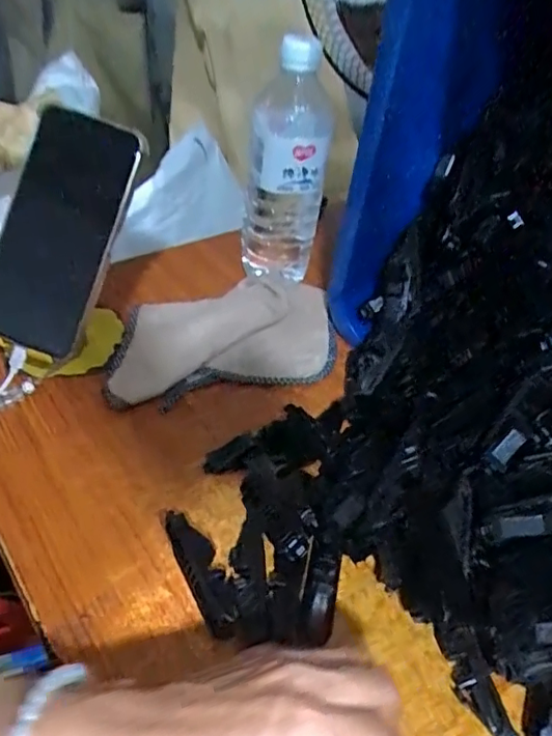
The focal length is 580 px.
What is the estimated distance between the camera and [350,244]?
0.466 meters

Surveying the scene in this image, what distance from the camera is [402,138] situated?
42.4 cm

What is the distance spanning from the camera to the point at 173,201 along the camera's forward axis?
786mm

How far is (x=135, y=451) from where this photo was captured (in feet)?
1.332

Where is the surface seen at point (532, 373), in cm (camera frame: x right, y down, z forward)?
(17.2, 0.4, 39.0)

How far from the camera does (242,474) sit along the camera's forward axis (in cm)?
40.0

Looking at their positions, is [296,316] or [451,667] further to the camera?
[296,316]

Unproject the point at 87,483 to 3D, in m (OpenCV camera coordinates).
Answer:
(-0.125, 0.077, 0.388)

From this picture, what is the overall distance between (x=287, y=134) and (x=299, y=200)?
0.056 m

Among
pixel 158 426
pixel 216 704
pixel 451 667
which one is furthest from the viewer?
pixel 158 426

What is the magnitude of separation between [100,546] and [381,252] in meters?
0.313

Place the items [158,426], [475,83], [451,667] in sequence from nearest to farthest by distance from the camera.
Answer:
[451,667], [158,426], [475,83]

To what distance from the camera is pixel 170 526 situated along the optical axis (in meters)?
0.360

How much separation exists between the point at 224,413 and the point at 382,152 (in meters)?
0.225

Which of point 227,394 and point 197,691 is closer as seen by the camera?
point 197,691

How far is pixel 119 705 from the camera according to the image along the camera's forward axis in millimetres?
235

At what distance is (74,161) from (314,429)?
257 mm

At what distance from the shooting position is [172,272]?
23.01 inches

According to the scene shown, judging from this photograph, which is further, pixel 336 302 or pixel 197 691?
pixel 336 302

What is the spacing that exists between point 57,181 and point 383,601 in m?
0.366

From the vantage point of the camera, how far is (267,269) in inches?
22.47

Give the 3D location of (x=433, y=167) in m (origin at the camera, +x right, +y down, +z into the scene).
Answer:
(0.133, -0.170, 0.495)

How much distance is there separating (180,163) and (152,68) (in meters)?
0.952
